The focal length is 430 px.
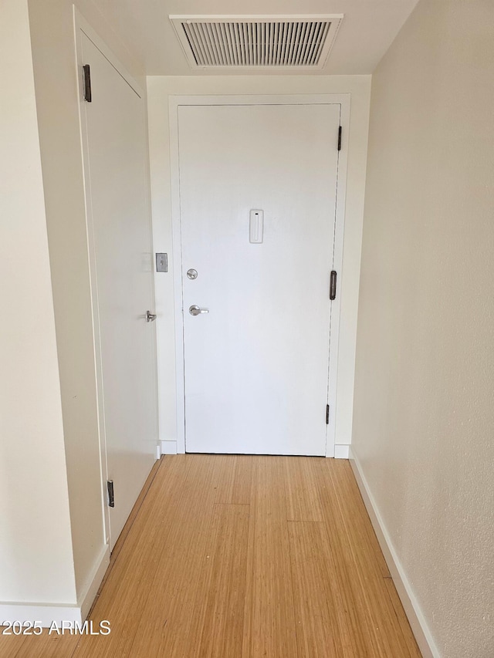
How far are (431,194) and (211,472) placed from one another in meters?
1.85

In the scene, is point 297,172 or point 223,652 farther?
point 297,172

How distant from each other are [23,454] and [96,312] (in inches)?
21.4

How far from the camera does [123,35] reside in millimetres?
1836

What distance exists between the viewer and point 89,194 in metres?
1.56

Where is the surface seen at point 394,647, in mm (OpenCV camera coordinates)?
(486, 1054, 1430)

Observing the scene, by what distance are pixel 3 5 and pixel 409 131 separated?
53.7 inches

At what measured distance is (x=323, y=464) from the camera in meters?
2.58

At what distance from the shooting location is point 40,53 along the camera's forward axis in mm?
1209

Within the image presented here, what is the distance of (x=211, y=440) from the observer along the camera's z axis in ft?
8.79

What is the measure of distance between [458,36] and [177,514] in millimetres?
2175

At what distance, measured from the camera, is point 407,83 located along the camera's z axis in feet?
5.54

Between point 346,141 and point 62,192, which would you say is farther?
point 346,141

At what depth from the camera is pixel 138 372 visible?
2.20 m

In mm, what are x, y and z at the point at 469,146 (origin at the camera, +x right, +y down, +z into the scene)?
(593, -485, 1151)

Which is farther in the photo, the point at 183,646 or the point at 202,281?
the point at 202,281

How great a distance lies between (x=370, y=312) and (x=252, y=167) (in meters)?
1.01

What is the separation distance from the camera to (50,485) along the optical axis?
1.40 m

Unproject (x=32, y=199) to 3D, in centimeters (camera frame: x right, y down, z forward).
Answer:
(-61, -37, 122)

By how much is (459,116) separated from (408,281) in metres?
0.59

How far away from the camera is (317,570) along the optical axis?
1.77 meters
